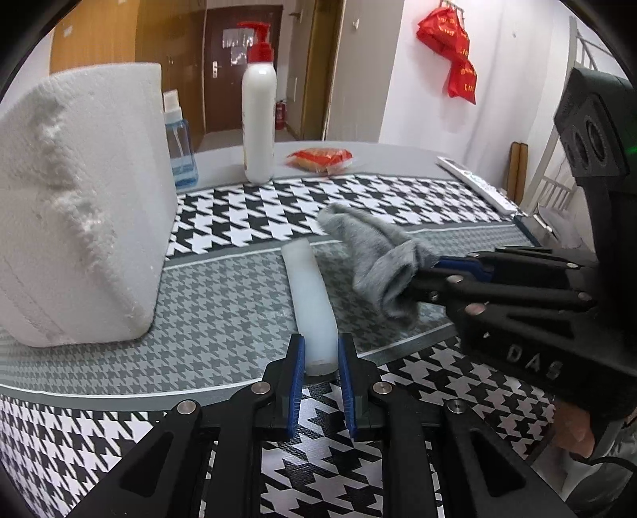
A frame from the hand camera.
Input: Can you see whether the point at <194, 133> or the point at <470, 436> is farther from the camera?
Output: The point at <194, 133> lies farther out.
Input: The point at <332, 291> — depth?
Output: 174 millimetres from the camera.
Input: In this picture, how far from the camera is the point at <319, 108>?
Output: Approximately 2206 millimetres.
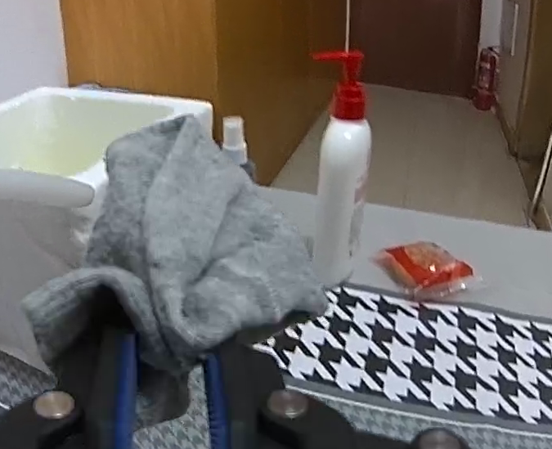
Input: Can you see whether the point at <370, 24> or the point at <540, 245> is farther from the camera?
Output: The point at <370, 24> lies farther out.
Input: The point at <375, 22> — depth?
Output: 3582 millimetres from the camera.
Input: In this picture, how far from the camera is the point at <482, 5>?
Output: Approximately 3271 millimetres.
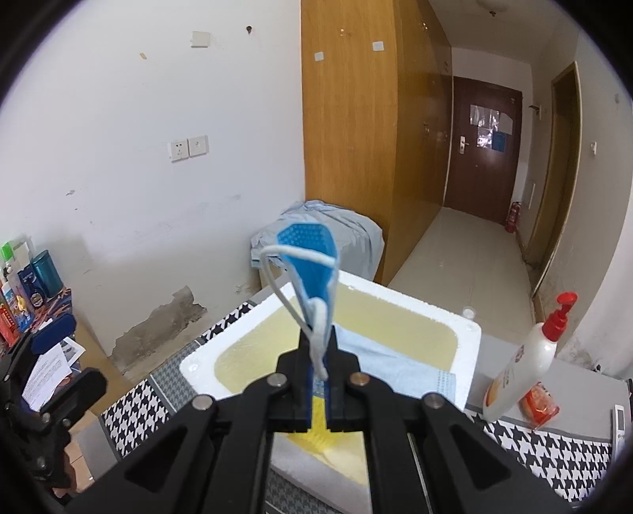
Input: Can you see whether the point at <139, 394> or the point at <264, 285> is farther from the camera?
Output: The point at <264, 285> lies farther out.
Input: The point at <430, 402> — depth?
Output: 63 millimetres from the camera.
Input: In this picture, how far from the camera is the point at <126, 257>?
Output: Approximately 746 millimetres.
